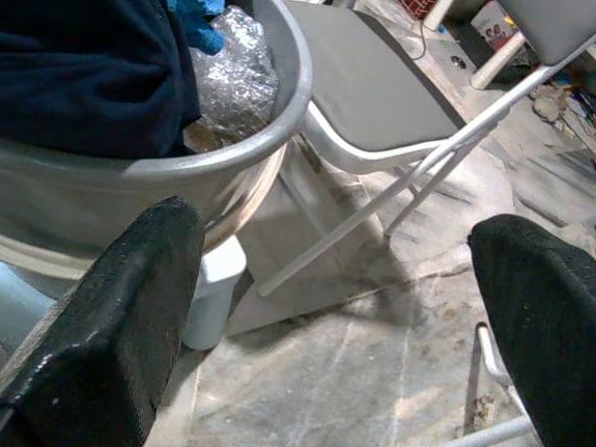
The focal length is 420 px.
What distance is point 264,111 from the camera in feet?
1.27

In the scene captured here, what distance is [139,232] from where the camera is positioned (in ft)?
0.26

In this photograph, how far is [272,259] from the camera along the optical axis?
987mm

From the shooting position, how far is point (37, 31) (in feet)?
0.72

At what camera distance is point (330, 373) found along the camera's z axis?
0.89 meters

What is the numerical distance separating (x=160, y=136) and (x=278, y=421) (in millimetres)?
703

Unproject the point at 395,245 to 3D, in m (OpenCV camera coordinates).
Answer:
(0.267, 0.060, 1.156)

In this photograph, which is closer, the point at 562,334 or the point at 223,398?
the point at 562,334

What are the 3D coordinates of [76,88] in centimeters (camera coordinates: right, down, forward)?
(-11.1, -6.8, 21.2)

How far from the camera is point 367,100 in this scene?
2.351ft

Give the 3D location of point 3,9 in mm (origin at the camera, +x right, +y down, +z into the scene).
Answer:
(-147, -107, 212)

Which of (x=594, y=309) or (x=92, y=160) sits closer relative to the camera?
(x=594, y=309)

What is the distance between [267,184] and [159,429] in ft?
1.73

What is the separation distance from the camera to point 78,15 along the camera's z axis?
226mm

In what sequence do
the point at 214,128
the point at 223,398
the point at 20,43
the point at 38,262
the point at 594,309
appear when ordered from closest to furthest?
1. the point at 594,309
2. the point at 20,43
3. the point at 38,262
4. the point at 214,128
5. the point at 223,398

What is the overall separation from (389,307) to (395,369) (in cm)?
15.0

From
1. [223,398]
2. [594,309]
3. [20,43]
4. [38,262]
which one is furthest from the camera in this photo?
[223,398]

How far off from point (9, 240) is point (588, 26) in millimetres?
781

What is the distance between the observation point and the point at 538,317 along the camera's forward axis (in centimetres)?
7.6

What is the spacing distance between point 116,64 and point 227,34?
17.3 cm

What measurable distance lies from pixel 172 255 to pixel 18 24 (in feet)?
0.69

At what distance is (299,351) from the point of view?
0.90 meters

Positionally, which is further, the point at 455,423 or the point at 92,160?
the point at 455,423
